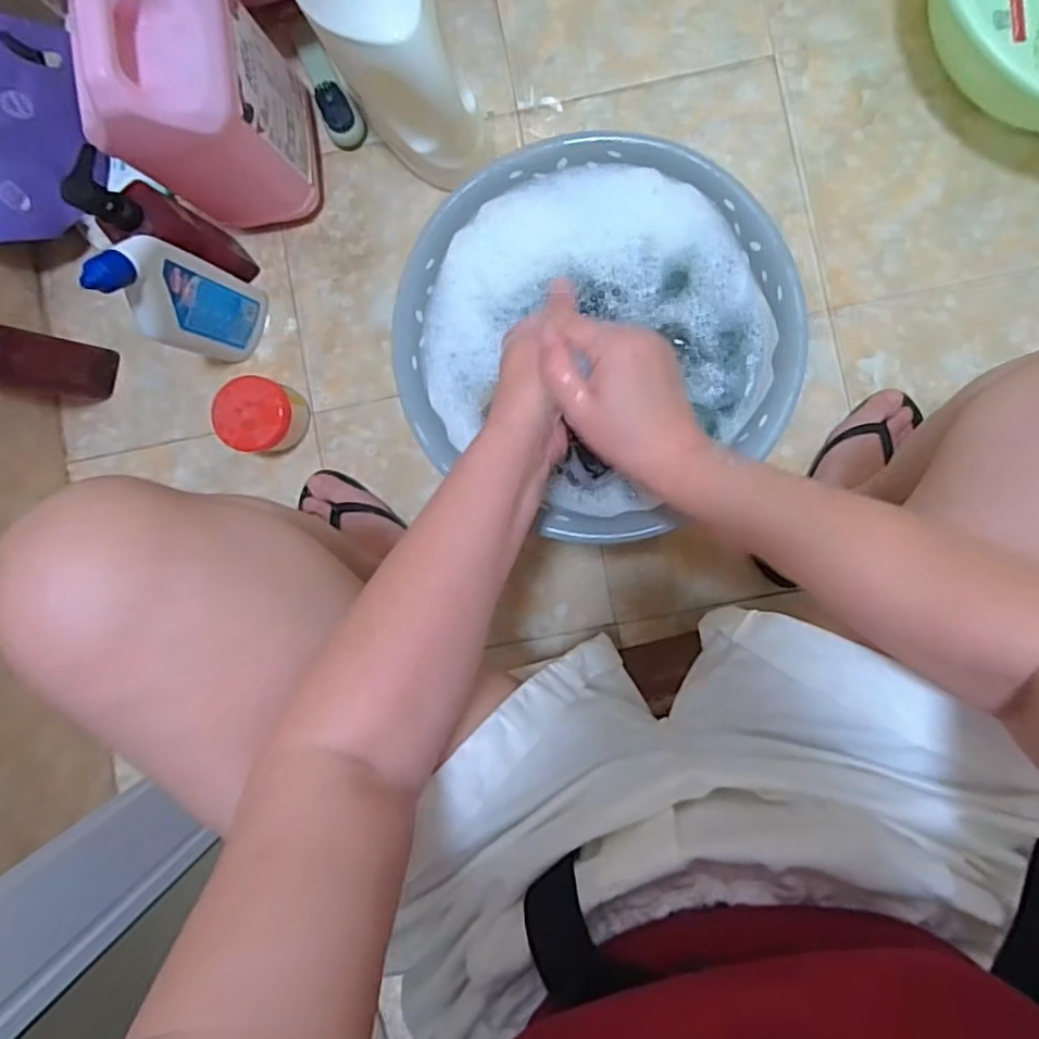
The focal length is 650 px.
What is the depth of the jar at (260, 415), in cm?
63.3
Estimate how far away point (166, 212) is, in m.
0.550
